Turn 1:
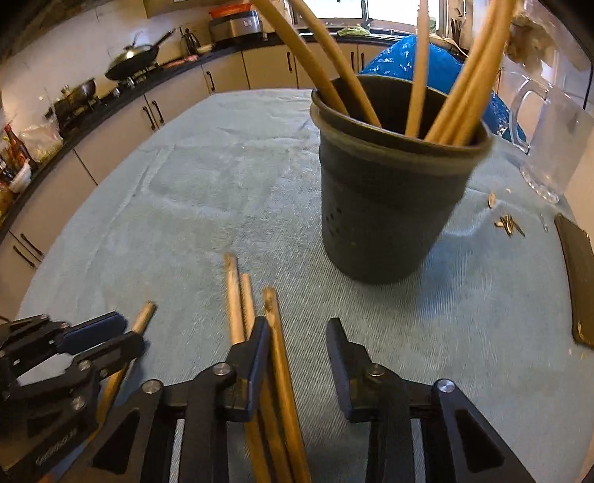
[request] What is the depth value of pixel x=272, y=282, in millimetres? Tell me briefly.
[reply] About 147 mm from the camera.
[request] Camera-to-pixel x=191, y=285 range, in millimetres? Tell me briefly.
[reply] Maybe 151 mm.
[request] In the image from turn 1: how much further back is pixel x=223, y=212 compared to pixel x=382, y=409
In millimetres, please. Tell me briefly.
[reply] Just about 135 mm.
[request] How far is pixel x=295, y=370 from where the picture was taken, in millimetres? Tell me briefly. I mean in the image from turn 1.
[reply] It's roughly 113 mm from the lens.
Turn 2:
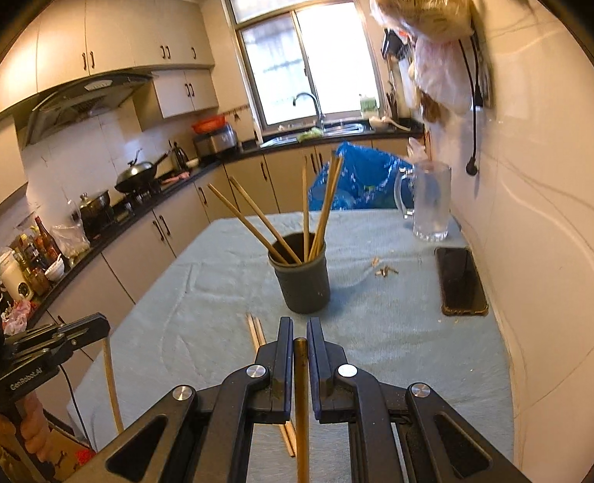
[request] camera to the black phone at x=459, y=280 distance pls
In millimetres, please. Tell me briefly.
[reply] Close to 317 mm.
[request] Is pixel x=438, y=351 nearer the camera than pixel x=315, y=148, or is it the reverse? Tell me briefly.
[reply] Pixel x=438, y=351 is nearer.
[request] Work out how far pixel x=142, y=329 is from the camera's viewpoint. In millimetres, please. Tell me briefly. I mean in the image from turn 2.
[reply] The depth is 378 mm.
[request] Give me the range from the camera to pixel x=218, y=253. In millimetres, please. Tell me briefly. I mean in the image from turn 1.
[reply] That's 165 mm.
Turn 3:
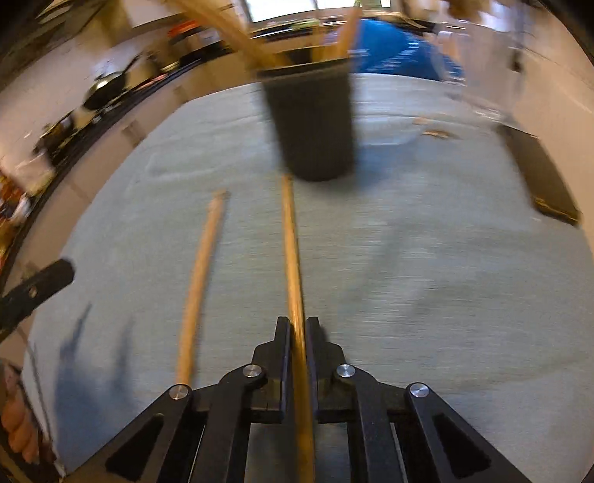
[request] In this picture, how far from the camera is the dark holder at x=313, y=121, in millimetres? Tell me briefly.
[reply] The camera is 145 mm from the dark holder at x=313, y=121.
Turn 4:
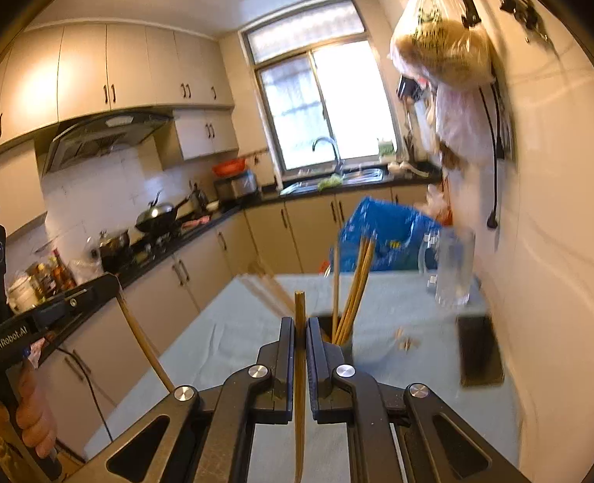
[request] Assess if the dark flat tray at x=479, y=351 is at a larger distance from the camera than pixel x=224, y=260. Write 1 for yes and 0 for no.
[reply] 0
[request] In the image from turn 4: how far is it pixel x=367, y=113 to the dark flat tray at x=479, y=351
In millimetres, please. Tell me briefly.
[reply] That's roughly 1967 mm.
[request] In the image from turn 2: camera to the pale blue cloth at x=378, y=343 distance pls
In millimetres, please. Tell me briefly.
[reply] That's 279 mm.
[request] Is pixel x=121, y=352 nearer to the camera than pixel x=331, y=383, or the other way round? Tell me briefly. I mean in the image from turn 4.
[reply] Pixel x=331, y=383 is closest.
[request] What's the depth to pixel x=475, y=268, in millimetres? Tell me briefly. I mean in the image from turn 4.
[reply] It's about 718 mm away.
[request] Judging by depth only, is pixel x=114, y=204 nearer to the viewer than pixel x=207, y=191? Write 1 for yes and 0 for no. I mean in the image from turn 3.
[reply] 0
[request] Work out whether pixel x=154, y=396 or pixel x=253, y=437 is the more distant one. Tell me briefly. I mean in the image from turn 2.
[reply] My answer is pixel x=154, y=396.
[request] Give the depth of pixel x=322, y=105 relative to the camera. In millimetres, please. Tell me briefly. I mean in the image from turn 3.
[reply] Around 136 mm.
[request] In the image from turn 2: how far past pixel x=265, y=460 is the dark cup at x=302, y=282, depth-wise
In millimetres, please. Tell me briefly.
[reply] 146 mm, approximately.
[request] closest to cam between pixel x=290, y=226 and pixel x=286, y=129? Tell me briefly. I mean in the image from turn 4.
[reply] Pixel x=290, y=226, I think.
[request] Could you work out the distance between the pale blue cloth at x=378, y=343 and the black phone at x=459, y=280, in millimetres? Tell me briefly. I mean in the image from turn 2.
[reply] That's roughly 177 mm.
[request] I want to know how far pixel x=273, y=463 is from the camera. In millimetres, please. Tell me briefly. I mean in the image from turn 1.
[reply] The depth is 79 mm.
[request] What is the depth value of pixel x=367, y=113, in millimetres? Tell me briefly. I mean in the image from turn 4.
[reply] Depth: 1755 mm.
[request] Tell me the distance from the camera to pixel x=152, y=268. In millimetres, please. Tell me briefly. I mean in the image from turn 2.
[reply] Somewhere near 1108 mm.
